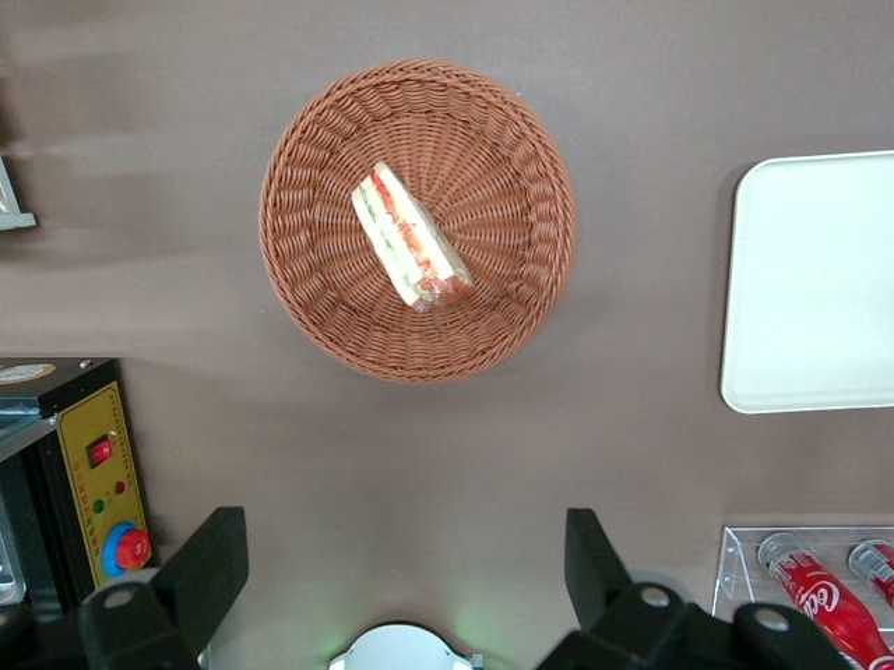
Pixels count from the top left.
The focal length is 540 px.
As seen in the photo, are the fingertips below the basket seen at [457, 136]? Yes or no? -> Yes.
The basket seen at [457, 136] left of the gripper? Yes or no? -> No.
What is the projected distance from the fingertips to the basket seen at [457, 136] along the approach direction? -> 38.3 cm.
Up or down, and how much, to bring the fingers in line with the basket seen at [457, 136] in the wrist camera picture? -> Up by 18.7 cm.
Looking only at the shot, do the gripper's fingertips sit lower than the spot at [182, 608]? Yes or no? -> No.
